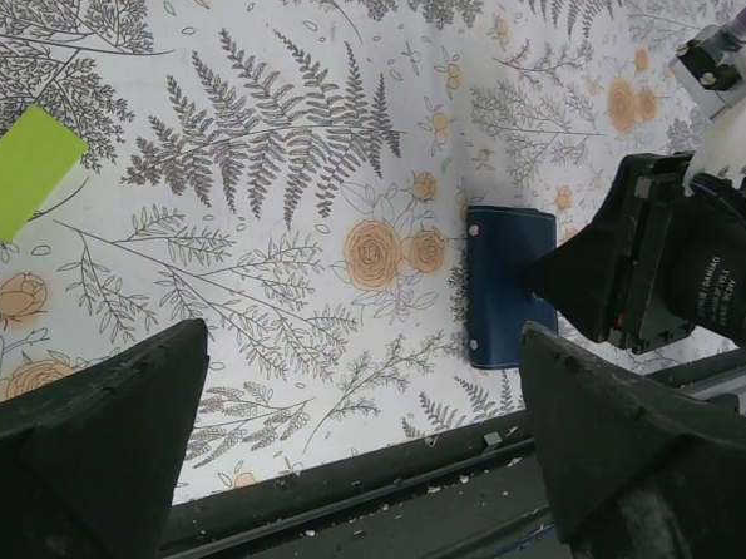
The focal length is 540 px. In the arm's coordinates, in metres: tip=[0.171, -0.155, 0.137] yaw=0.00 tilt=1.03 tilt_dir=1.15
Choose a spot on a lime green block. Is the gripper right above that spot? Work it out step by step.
Lime green block: pixel (10, 182)
Spot straight below the gripper: (206, 307)
Gap right in the image: about -0.080 m
Gap up in the image: about 0.050 m
Image right, in the arm's axes = (cos(yaw), sin(yaw)) = (cos(0.00), sin(0.00)) = (1.000, 0.000)
Image up, in the arm's axes = (-sin(yaw), cos(yaw)) = (0.000, 1.000)
Move = gap right * image right + gap up * image up = -0.080 * (1.000, 0.000) + 0.050 * (0.000, 1.000) = (-0.080, 0.050) m
New position = tip + move = (0.171, -0.155) + (-0.080, 0.050) = (0.091, -0.105) m
Distance to move = sqrt((-0.080)^2 + 0.050^2) = 0.094 m
Lined up (within 0.02 m)? 0.094 >= 0.02, so no
